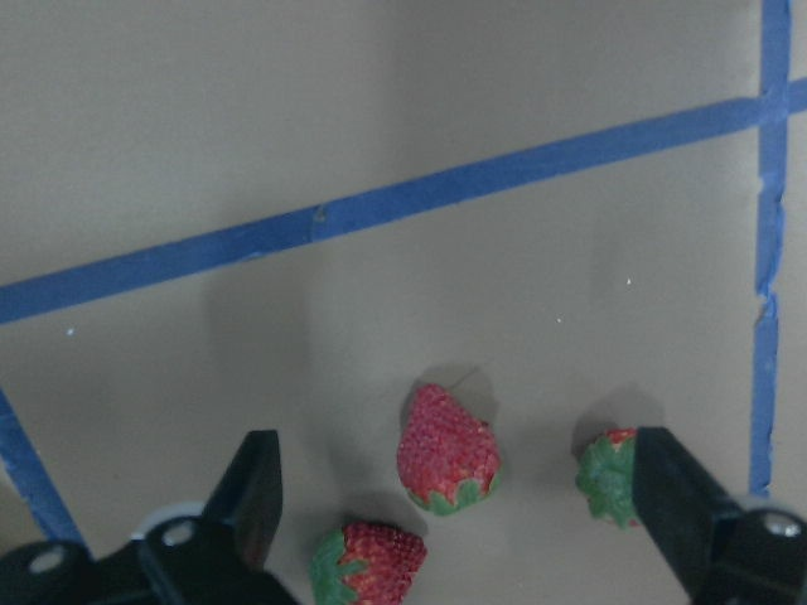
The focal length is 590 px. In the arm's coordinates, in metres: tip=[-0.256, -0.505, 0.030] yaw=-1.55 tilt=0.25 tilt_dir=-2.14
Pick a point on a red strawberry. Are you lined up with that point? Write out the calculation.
Red strawberry: at (449, 460)
Going straight down, the gripper lands at: (444, 420)
Error right in the picture ≈ 0.000 m
Error up in the picture ≈ -0.008 m
Picture right, in the arm's axes = (cos(yaw), sin(yaw)) = (cos(-1.55), sin(-1.55)) = (0.021, -1.000)
Picture up, in the arm's axes = (-sin(yaw), cos(yaw)) = (1.000, 0.021)
Move = error right × picture right + error up × picture up = 0.000 × (0.021, -1.000) + (-0.008) × (1.000, 0.021) = (-0.008, 0.000) m
New position = tip + move = (-0.256, -0.505) + (-0.008, 0.000) = (-0.264, -0.505) m
Length of the move = √((-0.008)² + 0.000²) = 0.008 m
Lined up (within 0.02 m)? 0.008 < 0.02, so yes
